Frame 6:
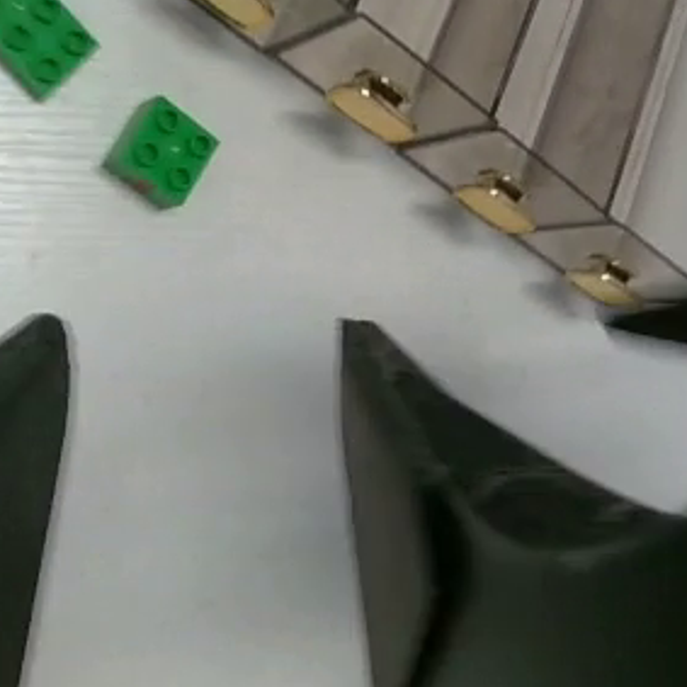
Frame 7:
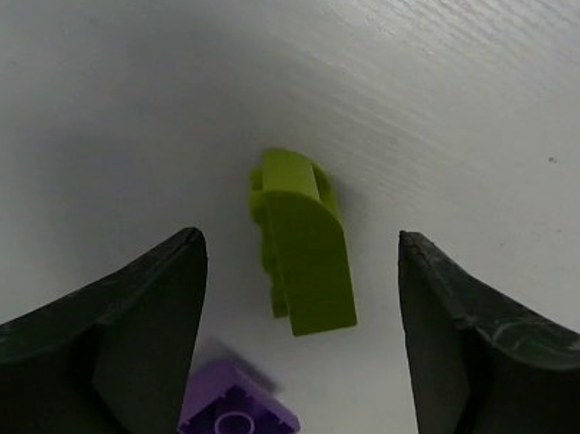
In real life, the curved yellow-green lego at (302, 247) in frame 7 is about fifty-five millimetres long.
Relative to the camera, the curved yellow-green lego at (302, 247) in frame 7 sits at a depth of one hundred fifty-two millimetres.
